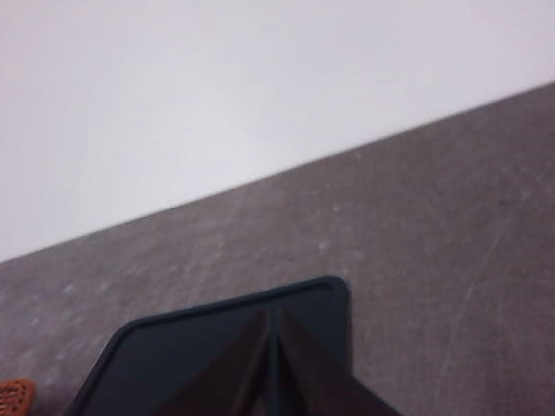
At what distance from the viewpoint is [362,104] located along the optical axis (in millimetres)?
721

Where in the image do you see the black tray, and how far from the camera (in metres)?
[172,363], 0.420 metres

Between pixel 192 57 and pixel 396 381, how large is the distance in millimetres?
580

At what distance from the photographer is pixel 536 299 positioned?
1.109 feet

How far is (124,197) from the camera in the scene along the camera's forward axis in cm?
84.1

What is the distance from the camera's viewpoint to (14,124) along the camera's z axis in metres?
0.800

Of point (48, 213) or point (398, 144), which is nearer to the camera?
point (398, 144)

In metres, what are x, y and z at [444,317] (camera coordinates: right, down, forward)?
(0.131, 0.086, 0.356)

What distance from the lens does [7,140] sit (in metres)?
0.815

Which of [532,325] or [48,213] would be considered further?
[48,213]

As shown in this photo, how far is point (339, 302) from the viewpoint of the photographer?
0.408m

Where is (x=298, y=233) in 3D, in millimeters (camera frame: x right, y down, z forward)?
(27, 32, 562)

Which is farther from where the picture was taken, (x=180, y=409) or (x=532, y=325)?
(x=532, y=325)

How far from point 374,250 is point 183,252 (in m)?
0.294

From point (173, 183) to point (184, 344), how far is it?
1.412 ft

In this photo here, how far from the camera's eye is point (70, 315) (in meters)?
0.604

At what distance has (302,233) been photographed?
0.558 m

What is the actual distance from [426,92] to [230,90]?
308 millimetres
